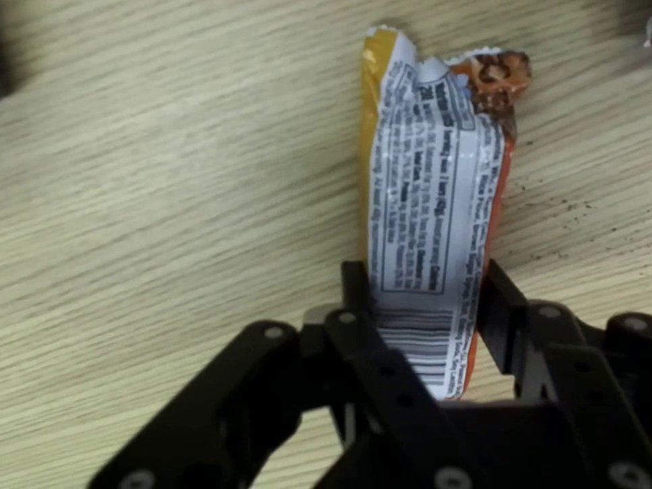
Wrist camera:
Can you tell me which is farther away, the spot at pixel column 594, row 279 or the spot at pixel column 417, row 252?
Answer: the spot at pixel column 594, row 279
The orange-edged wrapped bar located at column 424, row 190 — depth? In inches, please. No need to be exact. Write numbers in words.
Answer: five inches
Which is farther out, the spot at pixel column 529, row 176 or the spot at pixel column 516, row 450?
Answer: the spot at pixel column 529, row 176
